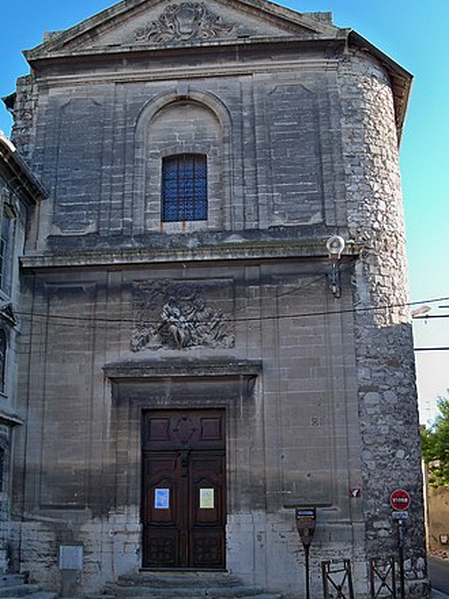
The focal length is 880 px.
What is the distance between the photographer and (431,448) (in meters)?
33.2

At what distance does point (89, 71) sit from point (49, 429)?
791cm

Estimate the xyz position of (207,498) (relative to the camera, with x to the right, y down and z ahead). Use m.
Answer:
(-0.32, 3.74, 16.59)

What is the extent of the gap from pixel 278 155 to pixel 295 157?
369 mm

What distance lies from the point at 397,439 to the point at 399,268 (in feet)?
11.5

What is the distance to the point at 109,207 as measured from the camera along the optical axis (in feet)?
59.8

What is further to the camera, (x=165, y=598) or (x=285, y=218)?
(x=285, y=218)

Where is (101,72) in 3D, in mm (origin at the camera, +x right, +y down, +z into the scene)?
(-2725, -5017, 19184)

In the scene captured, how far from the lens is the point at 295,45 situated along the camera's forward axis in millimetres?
18847

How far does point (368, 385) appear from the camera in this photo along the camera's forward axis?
16.8m

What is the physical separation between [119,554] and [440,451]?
64.6 ft

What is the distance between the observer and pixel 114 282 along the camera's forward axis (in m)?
17.7

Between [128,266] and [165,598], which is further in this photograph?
[128,266]

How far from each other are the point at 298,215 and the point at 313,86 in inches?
120

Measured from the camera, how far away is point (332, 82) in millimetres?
18773

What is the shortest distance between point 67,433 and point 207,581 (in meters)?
3.87

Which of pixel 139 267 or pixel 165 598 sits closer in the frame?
pixel 165 598

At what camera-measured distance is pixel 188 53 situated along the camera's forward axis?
1902 cm

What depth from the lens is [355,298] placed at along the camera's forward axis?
17.3 metres

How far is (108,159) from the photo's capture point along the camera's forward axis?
18.5 metres

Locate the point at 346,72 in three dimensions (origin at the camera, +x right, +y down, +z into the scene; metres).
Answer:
(2.63, -4.89, 18.86)
